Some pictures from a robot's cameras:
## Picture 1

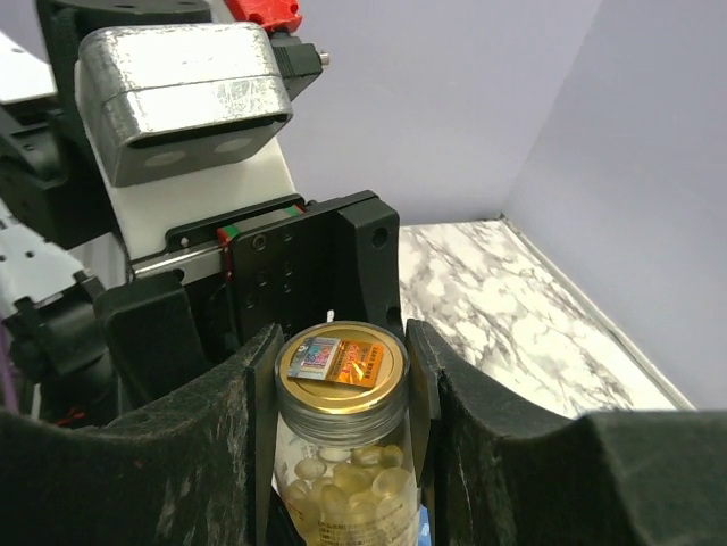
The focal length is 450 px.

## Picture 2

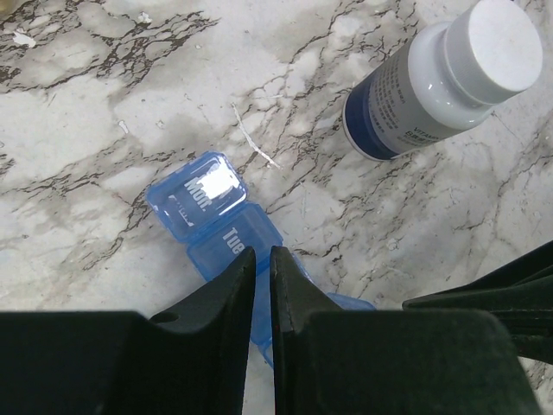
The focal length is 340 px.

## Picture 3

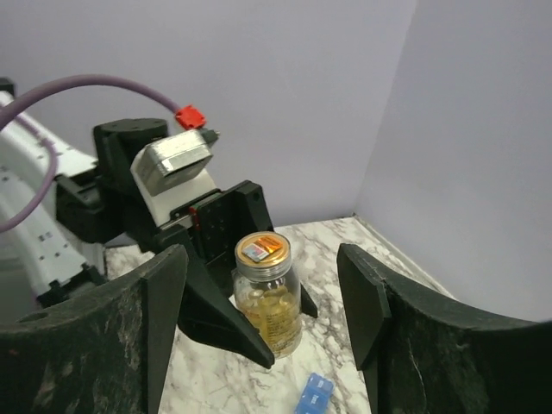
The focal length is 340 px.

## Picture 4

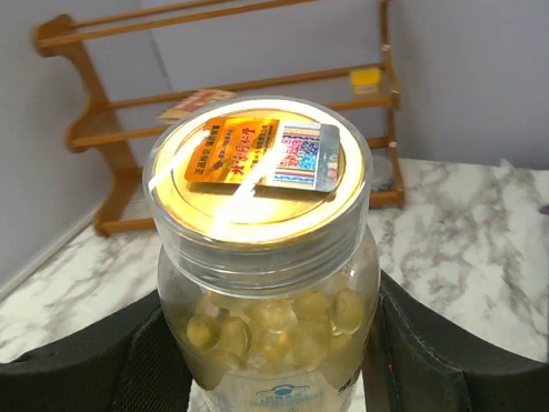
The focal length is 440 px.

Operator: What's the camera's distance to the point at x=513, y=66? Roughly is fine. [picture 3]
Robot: about 0.65 metres
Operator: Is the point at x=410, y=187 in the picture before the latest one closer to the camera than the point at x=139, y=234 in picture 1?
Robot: no
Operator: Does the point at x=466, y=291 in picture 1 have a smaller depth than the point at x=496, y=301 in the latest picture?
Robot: no
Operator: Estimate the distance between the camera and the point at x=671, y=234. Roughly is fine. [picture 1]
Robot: about 0.67 metres
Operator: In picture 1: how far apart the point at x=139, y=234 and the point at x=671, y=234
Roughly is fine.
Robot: about 0.76 metres
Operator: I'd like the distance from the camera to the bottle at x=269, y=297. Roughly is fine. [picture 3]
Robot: about 0.23 metres
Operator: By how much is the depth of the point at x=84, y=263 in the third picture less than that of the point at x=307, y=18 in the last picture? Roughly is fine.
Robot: 0.24 metres
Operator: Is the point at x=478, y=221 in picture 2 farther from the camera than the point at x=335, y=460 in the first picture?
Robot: yes
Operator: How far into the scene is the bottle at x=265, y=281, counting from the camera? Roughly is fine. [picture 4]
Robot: about 0.07 metres
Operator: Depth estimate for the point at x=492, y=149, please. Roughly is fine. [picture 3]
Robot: about 0.70 metres
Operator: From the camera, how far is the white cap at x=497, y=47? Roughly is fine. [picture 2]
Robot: about 0.13 metres
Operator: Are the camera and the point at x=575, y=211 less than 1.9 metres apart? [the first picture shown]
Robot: yes
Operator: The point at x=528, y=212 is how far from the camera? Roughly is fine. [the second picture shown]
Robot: about 0.24 metres
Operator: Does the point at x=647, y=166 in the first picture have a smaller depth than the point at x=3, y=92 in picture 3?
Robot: no
